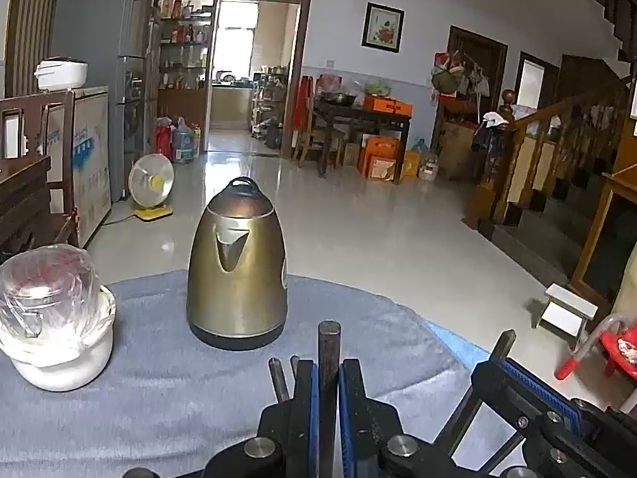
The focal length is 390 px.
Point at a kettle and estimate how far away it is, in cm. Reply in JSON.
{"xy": [235, 303], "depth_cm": 52.6}
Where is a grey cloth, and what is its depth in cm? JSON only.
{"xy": [21, 458], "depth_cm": 30.9}
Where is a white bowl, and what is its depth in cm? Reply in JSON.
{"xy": [70, 374], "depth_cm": 40.2}
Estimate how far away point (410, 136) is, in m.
4.68
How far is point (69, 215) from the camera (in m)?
1.27
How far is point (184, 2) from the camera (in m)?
3.51
